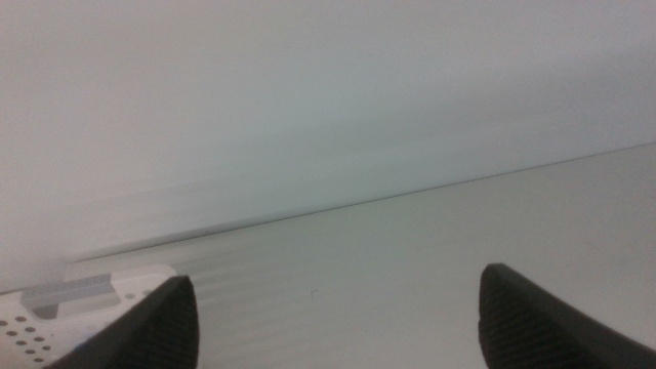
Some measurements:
real distance the surface at [508, 330] to the surface at [402, 108]	453 mm
the surface at [65, 147] z-depth	491 mm
the surface at [402, 108] depth beyond the surface at [83, 62]	103 mm
excess range of the surface at [399, 154] relative to the surface at [508, 330]	482 mm
the surface at [73, 148] camera range	494 mm
depth at the surface at [174, 333]	102 mm
